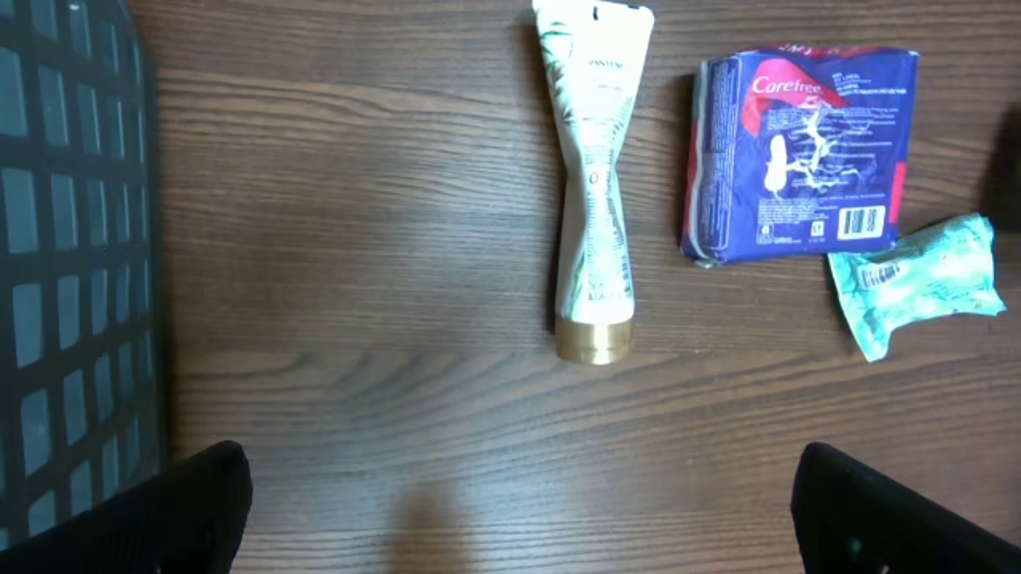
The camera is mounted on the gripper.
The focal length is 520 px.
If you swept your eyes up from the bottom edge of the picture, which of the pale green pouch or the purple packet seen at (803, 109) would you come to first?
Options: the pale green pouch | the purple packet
the pale green pouch
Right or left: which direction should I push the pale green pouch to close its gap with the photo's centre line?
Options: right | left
left
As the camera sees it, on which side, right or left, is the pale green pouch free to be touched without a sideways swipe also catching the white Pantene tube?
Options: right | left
right
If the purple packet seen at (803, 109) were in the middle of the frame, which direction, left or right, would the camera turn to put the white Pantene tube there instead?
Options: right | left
left
